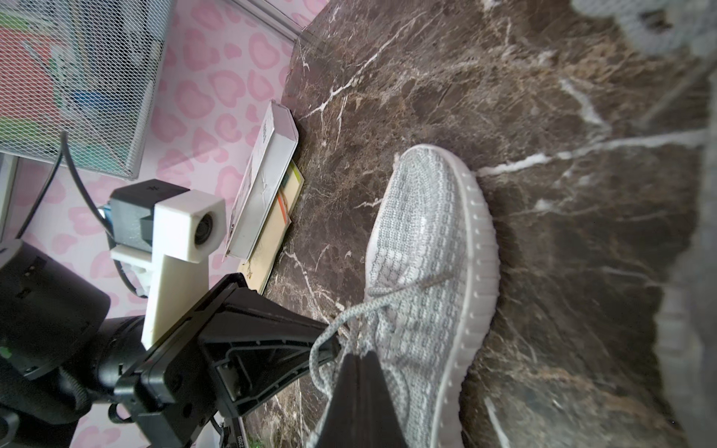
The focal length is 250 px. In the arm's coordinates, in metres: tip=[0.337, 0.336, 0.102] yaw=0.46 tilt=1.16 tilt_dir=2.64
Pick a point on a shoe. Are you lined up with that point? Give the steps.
Shoe: pixel (422, 318)
Spot straight below the gripper: (448, 360)
Gap right in the image ≈ -0.005 m
Gap up in the image ≈ 0.018 m
Image right, in the arm's axes = (cos(yaw), sin(yaw)) = (cos(0.46), sin(0.46)) = (0.896, 0.444)
Image up, in the arm's axes = (-sin(yaw), cos(yaw)) = (-0.444, 0.896)
Move = gap right * image right + gap up * image up = -0.005 * (0.896, 0.444) + 0.018 * (-0.444, 0.896) = (-0.012, 0.014) m
Goal = tip + move = (0.337, 0.336) + (-0.012, 0.014) = (0.325, 0.350) m
Distance to move = sqrt((-0.012)^2 + 0.014^2) = 0.018 m
Lined up (within 0.02 m)? 0.018 < 0.02, so yes
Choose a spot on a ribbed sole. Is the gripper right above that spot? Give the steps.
Ribbed sole: pixel (481, 263)
Spot straight below the gripper: (448, 360)
Gap right in the image ≈ 0.022 m
Gap up in the image ≈ 0.044 m
Image right, in the arm's axes = (cos(yaw), sin(yaw)) = (cos(0.46), sin(0.46)) = (0.896, 0.444)
Image up, in the arm's axes = (-sin(yaw), cos(yaw)) = (-0.444, 0.896)
Move = gap right * image right + gap up * image up = 0.022 * (0.896, 0.444) + 0.044 * (-0.444, 0.896) = (0.000, 0.049) m
Goal = tip + move = (0.337, 0.336) + (0.000, 0.049) = (0.337, 0.385) m
Distance to move = sqrt(0.000^2 + 0.049^2) = 0.049 m
Lined up (within 0.02 m)? 0.049 >= 0.02, so no
